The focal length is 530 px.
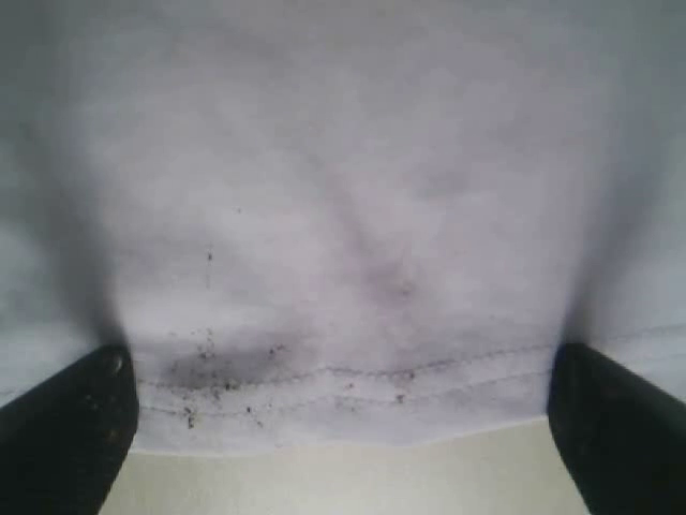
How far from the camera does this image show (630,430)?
92 mm

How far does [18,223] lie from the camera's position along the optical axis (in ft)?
0.37

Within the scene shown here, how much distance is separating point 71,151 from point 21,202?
0.053 feet

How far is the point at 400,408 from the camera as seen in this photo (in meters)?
0.12

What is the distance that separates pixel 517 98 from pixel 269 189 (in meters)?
0.05

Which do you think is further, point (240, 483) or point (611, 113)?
point (240, 483)

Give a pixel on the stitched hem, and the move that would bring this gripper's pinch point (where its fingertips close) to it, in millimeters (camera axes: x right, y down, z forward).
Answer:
[343, 398], offset (-1, 4, 4)

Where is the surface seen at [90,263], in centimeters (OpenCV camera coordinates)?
(-5.4, 0.6, 11.5)

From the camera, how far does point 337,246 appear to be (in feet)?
0.37

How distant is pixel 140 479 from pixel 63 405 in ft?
0.18

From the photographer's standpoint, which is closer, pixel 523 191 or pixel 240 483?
pixel 523 191

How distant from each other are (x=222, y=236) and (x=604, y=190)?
3.11 inches

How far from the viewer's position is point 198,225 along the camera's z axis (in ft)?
0.37

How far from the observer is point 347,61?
0.329 ft

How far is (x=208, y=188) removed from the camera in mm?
109

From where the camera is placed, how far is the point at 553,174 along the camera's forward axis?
0.11 meters

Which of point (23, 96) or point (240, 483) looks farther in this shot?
point (240, 483)

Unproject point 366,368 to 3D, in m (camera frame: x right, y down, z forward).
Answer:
(0.006, 0.030, 0.122)
